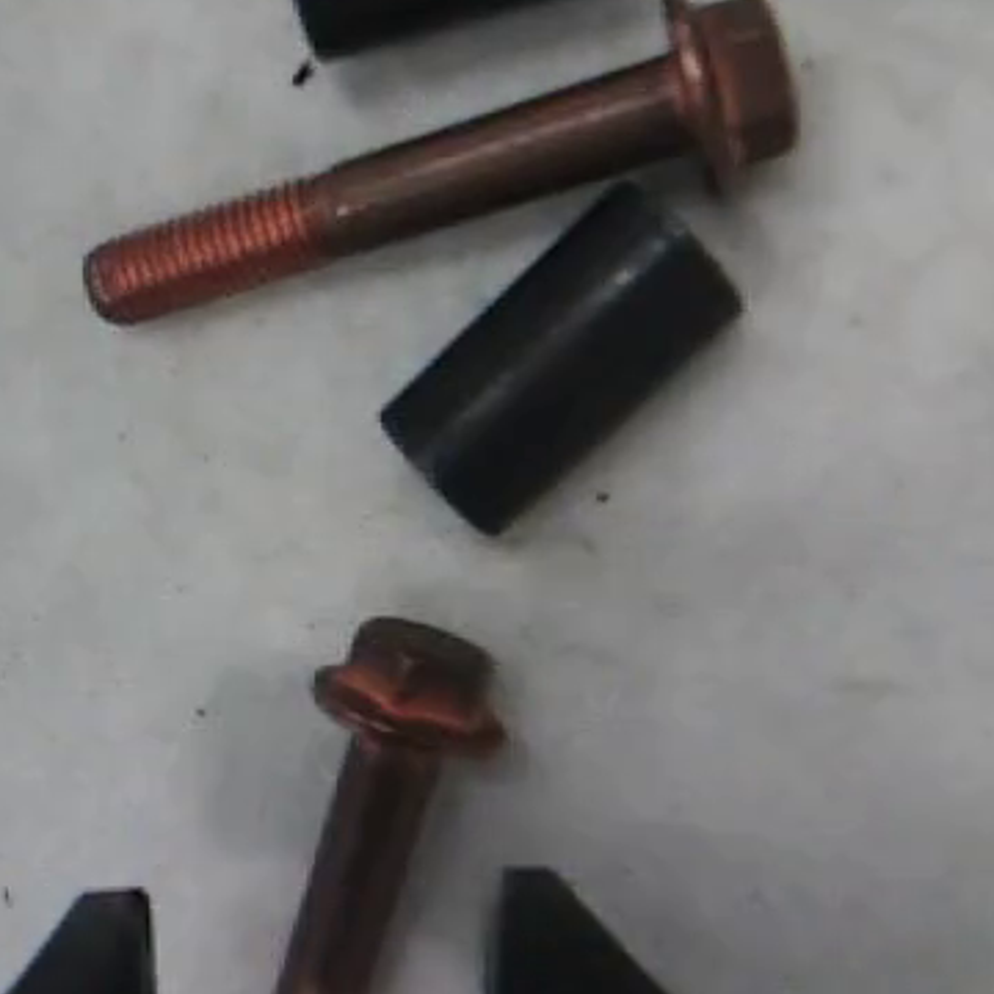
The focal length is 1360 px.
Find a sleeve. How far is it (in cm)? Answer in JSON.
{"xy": [556, 360], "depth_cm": 12.9}
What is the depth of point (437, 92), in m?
0.140
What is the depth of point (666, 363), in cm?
13.0
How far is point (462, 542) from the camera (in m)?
0.146
